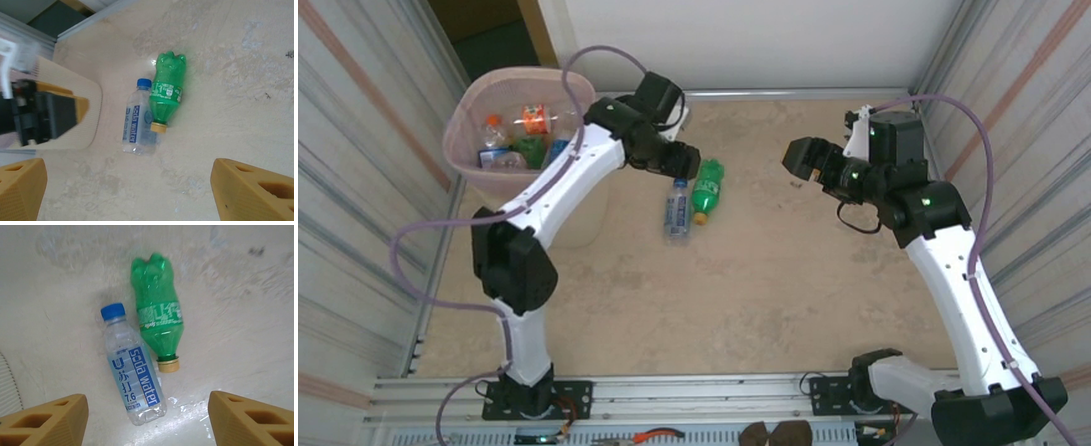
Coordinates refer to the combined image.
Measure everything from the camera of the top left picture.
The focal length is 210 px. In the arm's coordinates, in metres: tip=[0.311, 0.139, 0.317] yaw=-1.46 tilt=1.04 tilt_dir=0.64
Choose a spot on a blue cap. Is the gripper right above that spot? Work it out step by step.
Blue cap: at (144, 83)
Spot straight below the gripper: (261, 173)
Gap right in the image ≈ -0.179 m
Gap up in the image ≈ 0.183 m
Image right, in the arm's axes = (cos(yaw), sin(yaw)) = (cos(-1.46), sin(-1.46)) = (0.111, -0.994)
Image up, in the arm's axes = (-sin(yaw), cos(yaw)) = (0.994, 0.111)
Move = gap right × image right + gap up × image up = -0.179 × (0.111, -0.994) + 0.183 × (0.994, 0.111) = (0.162, 0.198) m
New position = tip + move = (0.311, 0.139) + (0.162, 0.198) = (0.473, 0.337) m
Length of the move = √(0.162² + 0.198²) = 0.256 m
Lined up (within 0.02 m)? 0.256 ≥ 0.02, so no
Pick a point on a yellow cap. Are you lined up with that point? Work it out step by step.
Yellow cap: at (158, 127)
Spot straight below the gripper: (261, 173)
Gap right in the image ≈ -0.149 m
Gap up in the image ≈ 0.082 m
Image right, in the arm's axes = (cos(yaw), sin(yaw)) = (cos(-1.46), sin(-1.46)) = (0.111, -0.994)
Image up, in the arm's axes = (-sin(yaw), cos(yaw)) = (0.994, 0.111)
Move = gap right × image right + gap up × image up = -0.149 × (0.111, -0.994) + 0.082 × (0.994, 0.111) = (0.065, 0.157) m
New position = tip + move = (0.311, 0.139) + (0.065, 0.157) = (0.376, 0.296) m
Length of the move = √(0.065² + 0.157²) = 0.170 m
Lined up (within 0.02 m)? 0.170 ≥ 0.02, so no
